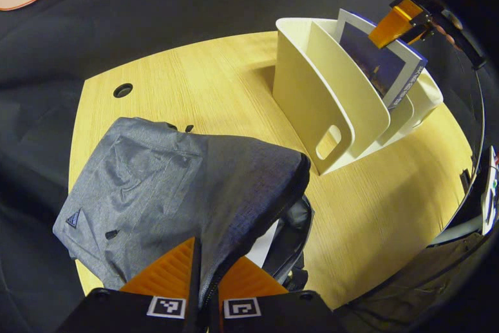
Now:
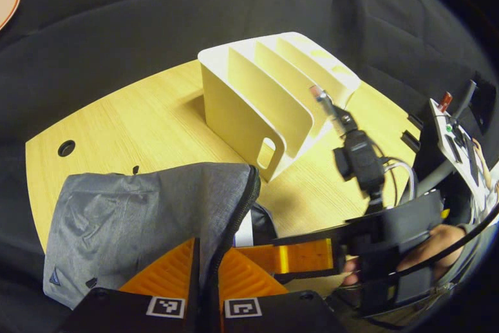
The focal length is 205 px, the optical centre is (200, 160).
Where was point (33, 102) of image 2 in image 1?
[96, 44]
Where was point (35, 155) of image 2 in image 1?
[91, 93]
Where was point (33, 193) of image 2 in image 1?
[79, 128]
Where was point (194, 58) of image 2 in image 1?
[272, 27]
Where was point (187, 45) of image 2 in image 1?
[266, 14]
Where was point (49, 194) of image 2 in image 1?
[94, 131]
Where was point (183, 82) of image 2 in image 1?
[257, 49]
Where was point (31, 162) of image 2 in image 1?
[85, 99]
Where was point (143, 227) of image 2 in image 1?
[172, 185]
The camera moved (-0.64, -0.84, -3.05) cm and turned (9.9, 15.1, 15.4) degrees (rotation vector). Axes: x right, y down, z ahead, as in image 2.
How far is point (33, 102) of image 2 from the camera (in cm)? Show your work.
In image 1: (96, 44)
Lens distortion: too large to triangulate
Depth ≈ 39.0 cm
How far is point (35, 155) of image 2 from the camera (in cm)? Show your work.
In image 1: (91, 93)
Lens distortion: too large to triangulate
Depth ≈ 44.9 cm
